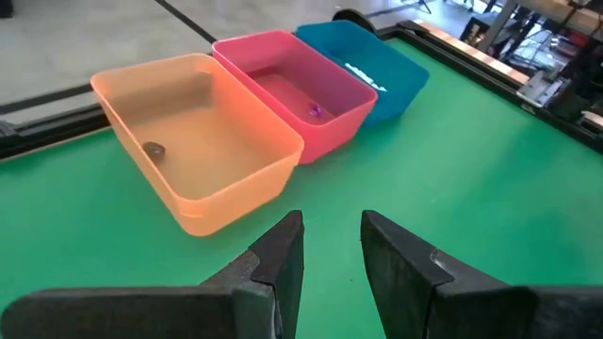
Q1. For pixel 133,18 and pixel 457,137, how much farther from the camera is the first (centimetres)? Leave out the unit.
A1. 154.1

Q2. For pixel 191,17 and pixel 280,215, how much farther from the camera is the first (centimetres)? Leave out the unit.
A2. 195.3

Q3. For pixel 457,162 and pixel 272,137, how much farther from the camera is the first (centimetres)? Leave out the unit.
A3. 11.3

